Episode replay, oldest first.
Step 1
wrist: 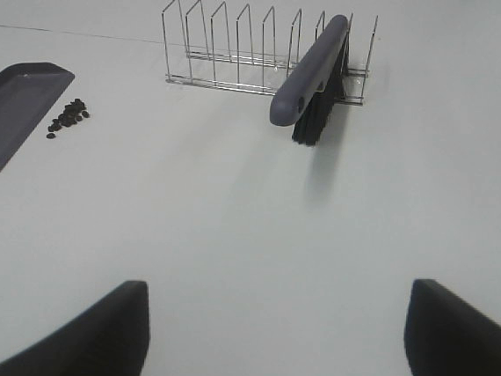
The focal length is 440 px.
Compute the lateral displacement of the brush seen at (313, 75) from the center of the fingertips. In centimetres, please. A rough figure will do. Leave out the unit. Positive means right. 4
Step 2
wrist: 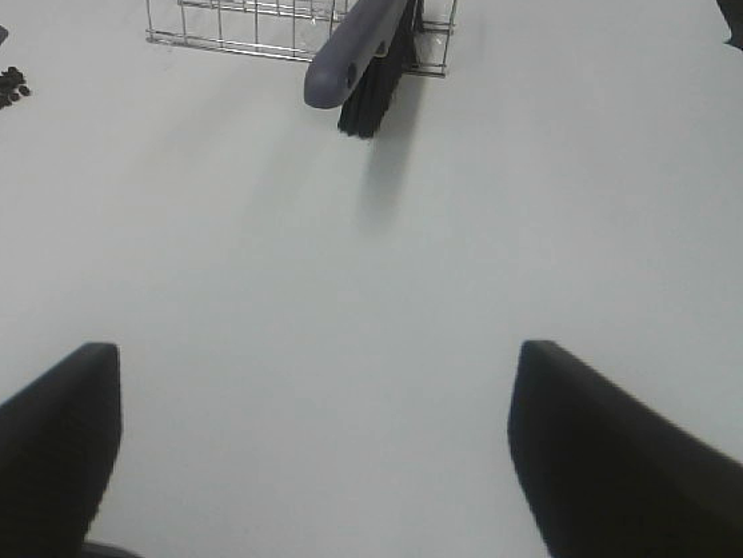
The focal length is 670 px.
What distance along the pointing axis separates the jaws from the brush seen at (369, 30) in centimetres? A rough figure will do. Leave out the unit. 37
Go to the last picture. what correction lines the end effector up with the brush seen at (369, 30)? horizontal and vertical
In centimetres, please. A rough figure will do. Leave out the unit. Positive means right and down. [4, -3]
